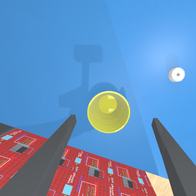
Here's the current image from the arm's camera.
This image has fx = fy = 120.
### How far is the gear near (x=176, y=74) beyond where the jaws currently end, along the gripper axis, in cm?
Approximately 20.1 centimetres.

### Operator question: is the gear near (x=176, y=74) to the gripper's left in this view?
no

